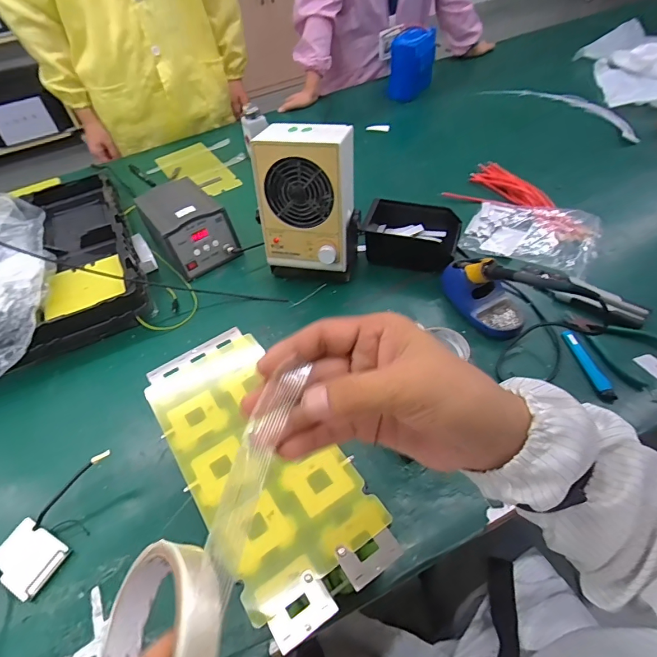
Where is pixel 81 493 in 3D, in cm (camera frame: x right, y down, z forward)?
(-32.0, 21.3, 54.8)

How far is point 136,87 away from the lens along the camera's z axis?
104.7 centimetres

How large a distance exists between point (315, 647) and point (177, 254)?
0.657m

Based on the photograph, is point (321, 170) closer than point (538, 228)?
Yes

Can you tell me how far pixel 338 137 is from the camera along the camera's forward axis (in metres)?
0.610

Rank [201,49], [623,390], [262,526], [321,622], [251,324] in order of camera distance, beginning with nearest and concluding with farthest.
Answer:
[321,622]
[262,526]
[623,390]
[251,324]
[201,49]

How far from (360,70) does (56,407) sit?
3.801 feet

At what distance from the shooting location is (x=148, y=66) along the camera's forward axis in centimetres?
101.7

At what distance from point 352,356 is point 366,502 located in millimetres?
190

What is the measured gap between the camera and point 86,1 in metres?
0.928

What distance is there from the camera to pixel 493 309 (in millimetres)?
681

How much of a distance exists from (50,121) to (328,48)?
6.083 ft

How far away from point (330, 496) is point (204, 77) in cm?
110.4

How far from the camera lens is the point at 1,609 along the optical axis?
46.5cm

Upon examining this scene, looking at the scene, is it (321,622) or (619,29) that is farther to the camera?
(619,29)

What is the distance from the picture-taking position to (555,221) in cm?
76.3

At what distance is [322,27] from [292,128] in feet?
2.163

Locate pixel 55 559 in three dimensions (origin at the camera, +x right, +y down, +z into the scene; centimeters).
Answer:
(-31.6, 26.8, 49.2)

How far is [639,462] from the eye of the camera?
274mm

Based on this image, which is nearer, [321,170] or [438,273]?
[321,170]

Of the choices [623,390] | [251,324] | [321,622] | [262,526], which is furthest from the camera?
[251,324]

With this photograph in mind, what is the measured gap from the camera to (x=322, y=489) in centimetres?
39.1

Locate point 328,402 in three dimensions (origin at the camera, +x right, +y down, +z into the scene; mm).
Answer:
(0, 39, 225)
